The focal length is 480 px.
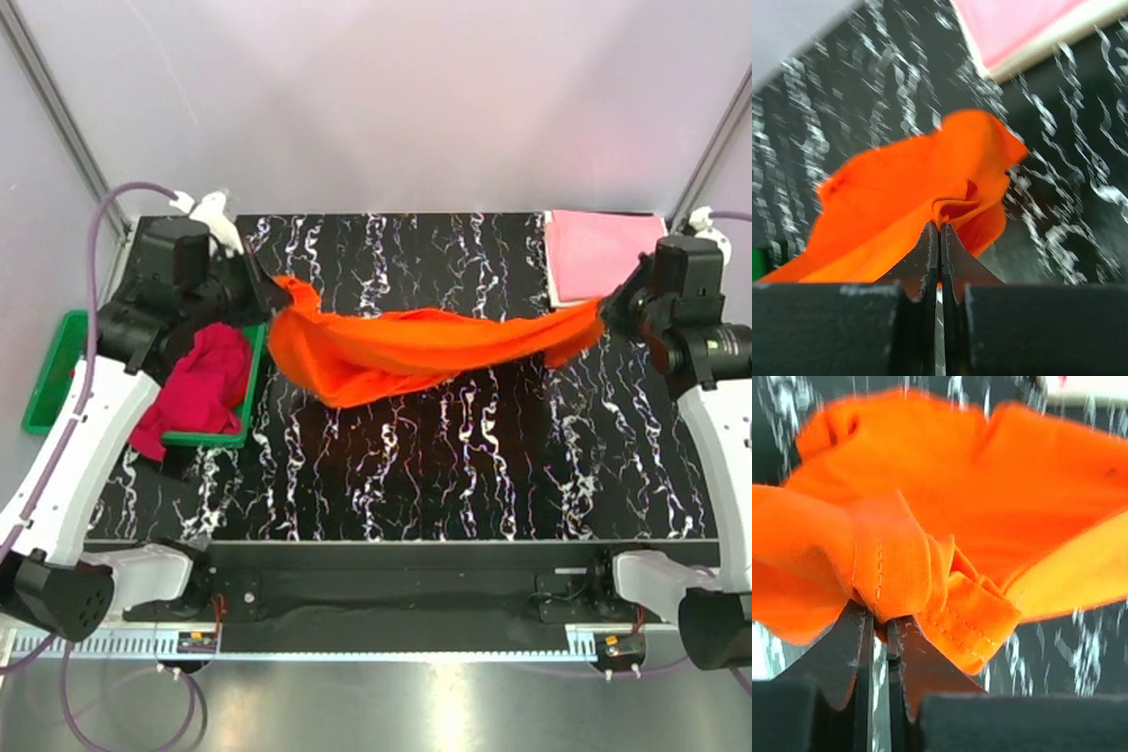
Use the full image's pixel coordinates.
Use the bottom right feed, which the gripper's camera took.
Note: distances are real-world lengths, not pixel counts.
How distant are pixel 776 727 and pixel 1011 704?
16 mm

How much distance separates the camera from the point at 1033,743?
33 mm

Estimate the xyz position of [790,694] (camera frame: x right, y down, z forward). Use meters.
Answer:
(-0.011, 0.010, 0.035)

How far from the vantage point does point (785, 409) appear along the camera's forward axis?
1.470 feet

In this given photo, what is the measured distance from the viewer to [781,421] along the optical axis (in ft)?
1.461

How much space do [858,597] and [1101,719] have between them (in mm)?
97

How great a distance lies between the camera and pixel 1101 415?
2.351ft

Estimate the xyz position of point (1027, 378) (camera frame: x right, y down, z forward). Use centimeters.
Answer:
(11.6, -24.8, 63.8)

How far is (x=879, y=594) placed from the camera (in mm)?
122

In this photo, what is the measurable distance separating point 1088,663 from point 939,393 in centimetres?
39.8

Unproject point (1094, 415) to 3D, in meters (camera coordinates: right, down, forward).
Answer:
(0.224, -0.218, 0.708)

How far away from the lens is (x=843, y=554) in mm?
127

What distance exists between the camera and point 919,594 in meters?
0.125

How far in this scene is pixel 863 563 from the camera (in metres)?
0.125

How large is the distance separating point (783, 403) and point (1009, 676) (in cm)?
39.6

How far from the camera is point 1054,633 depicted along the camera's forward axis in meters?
0.624
